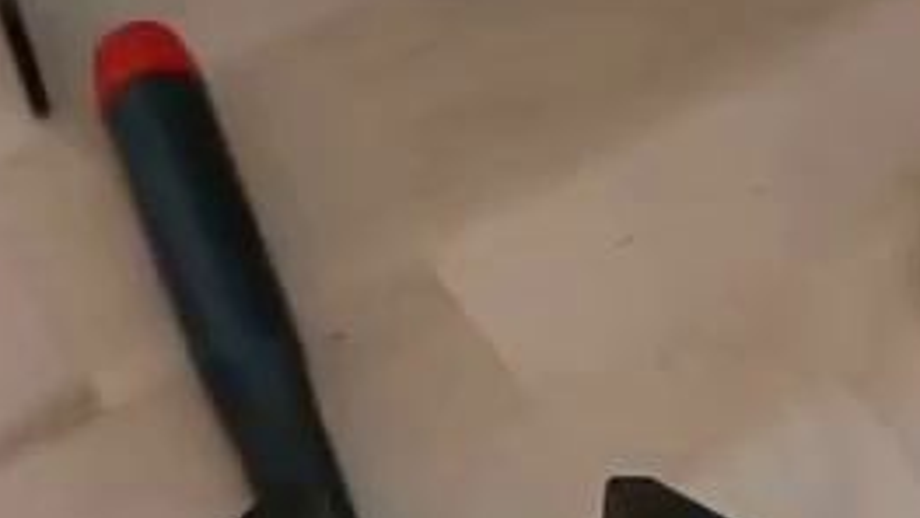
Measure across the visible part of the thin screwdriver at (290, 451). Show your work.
Physical size ≈ 1.0 cm
Edges: (244, 469), (329, 437)
Apparent size = √((329 - 244)² + (469 - 437)²) = 91 px
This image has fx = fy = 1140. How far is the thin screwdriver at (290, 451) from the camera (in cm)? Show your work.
Distance = focal length · physical size / apparent size = 1140 · 1.0 / 91 = 12.5 cm
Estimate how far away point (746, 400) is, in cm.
14.3
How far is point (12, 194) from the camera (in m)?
0.150
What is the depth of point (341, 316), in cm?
14.4
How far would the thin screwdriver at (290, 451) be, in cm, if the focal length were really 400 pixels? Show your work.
Distance = focal length · physical size / apparent size = 400 · 1.0 / 91 = 4.4 cm
